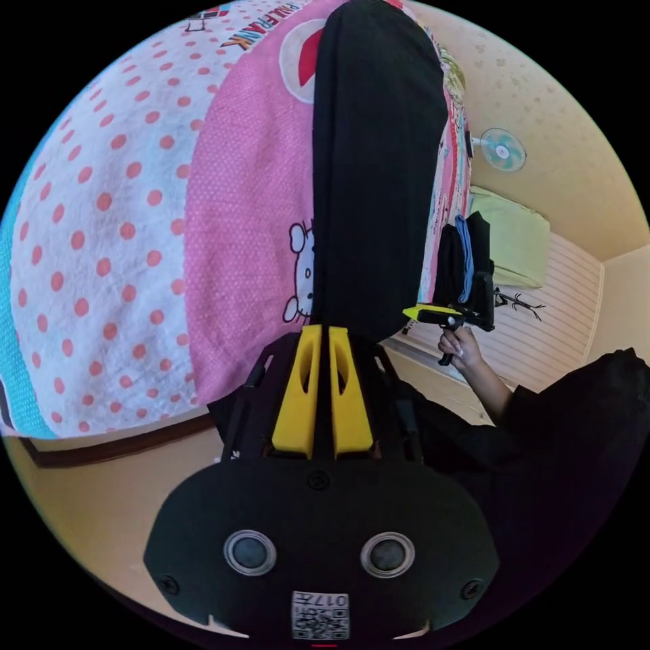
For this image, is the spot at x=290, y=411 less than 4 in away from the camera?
yes

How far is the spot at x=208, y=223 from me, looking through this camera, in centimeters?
8

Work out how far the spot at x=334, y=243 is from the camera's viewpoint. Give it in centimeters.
15

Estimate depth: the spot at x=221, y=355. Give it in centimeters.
11

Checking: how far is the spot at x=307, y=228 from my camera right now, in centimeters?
13

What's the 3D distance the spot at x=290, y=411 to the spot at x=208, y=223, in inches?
4

